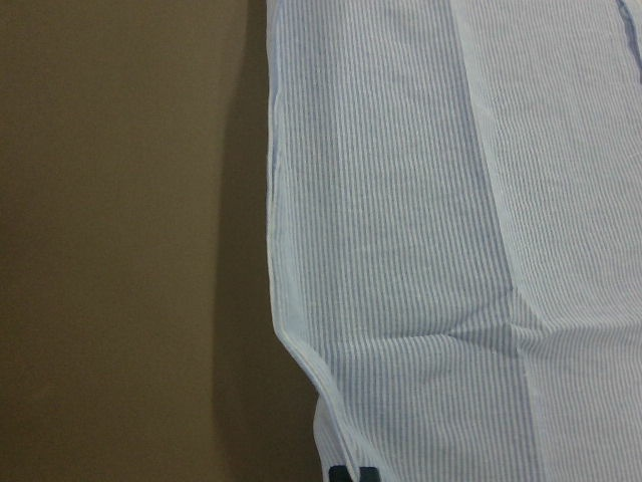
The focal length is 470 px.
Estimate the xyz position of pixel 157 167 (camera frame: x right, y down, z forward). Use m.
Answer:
(-0.069, -0.033, 0.198)

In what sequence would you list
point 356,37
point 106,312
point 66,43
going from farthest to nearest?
point 356,37, point 66,43, point 106,312

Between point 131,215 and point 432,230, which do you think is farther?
point 432,230

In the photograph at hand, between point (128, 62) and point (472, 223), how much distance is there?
175 millimetres

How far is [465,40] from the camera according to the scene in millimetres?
258

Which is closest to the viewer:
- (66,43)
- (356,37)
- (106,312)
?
(106,312)

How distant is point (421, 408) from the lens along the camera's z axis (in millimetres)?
196

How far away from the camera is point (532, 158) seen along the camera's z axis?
24.8 cm

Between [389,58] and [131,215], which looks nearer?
[131,215]

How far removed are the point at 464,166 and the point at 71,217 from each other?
0.180m

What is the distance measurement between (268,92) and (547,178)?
151 mm

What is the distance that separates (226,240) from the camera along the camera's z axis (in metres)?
0.197

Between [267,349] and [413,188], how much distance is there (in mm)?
103

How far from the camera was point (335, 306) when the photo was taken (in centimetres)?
19.9

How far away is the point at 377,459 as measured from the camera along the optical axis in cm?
18.5

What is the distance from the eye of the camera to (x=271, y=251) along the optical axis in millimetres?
198

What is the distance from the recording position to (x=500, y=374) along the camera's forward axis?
0.681ft

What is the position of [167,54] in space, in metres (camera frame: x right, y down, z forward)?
(-0.071, -0.087, 0.214)

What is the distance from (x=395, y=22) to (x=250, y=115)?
0.101 metres

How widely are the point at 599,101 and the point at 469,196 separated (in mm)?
116

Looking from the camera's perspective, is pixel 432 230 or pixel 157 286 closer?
pixel 157 286

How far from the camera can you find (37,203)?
0.183 meters

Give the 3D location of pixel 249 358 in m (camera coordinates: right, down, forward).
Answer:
(-0.029, 0.046, 0.185)
